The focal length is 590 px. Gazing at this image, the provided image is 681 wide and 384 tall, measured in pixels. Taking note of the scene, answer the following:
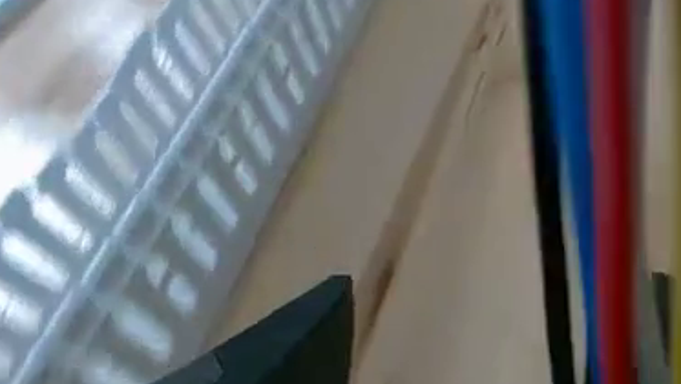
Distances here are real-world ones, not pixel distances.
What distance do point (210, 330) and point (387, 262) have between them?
5.8 centimetres

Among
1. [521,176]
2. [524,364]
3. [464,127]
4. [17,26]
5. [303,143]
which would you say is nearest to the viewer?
[524,364]

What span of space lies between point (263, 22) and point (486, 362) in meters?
0.142

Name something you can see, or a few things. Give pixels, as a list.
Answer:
- cables (607, 200)

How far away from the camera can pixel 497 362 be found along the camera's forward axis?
0.486 feet

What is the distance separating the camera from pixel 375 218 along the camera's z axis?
193 mm

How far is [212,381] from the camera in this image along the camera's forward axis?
0.070 meters

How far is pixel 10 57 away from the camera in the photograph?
0.355m

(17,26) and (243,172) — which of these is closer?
(243,172)

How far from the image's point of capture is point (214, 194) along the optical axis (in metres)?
0.203

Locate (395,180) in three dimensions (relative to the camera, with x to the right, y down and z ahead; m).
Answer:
(0.019, -0.004, 0.200)

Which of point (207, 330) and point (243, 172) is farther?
point (243, 172)

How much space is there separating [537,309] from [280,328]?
9.3 cm

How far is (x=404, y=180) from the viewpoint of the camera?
19.9 centimetres

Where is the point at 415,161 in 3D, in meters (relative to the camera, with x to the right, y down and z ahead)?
(0.026, -0.010, 0.203)

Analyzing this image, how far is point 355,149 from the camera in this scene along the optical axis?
0.710ft

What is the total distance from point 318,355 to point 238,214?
127 millimetres

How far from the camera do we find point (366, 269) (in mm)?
181
